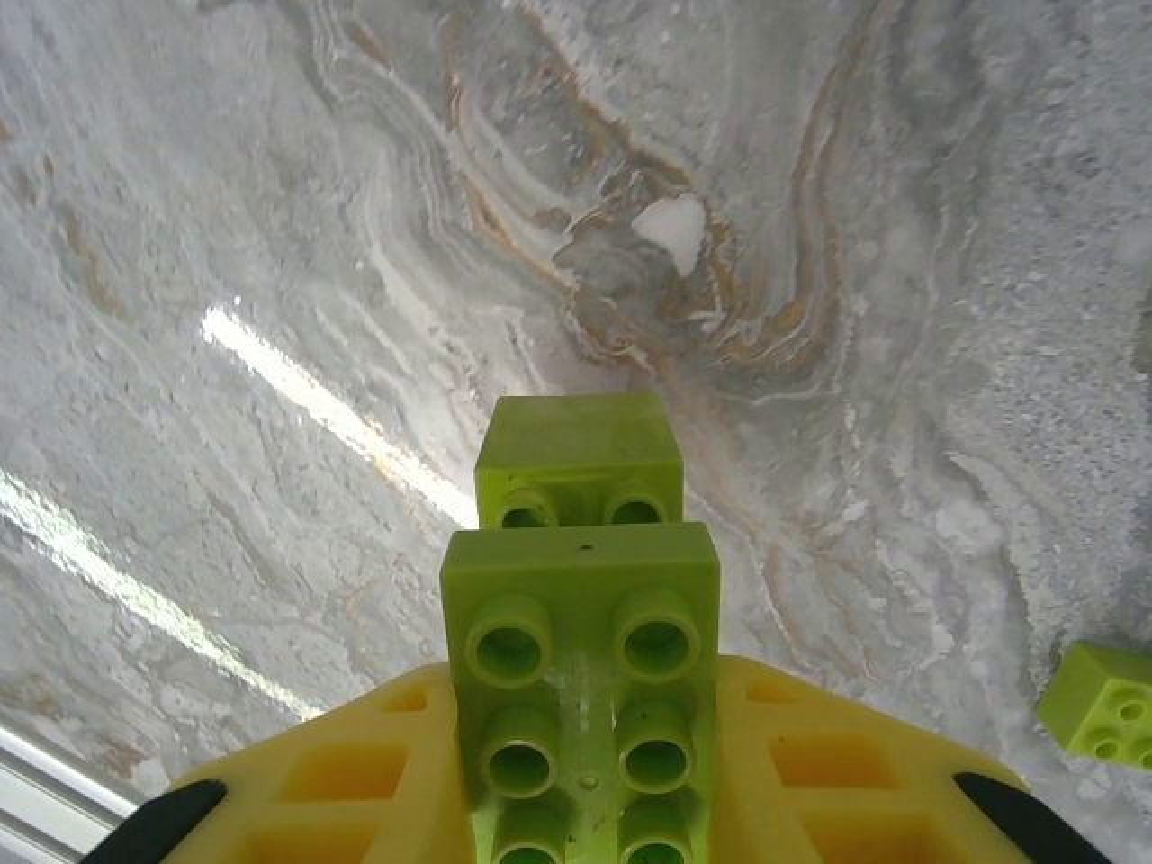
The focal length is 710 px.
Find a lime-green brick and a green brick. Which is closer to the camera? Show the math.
Lime-green brick: pixel (1093, 710), depth: about 22.3 cm
Green brick: pixel (582, 629), depth: about 8.0 cm
Depths: 8.0 < 22.3
Closer to the camera: green brick
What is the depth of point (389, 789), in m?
0.072
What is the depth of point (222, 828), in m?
0.057
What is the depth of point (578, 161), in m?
0.189
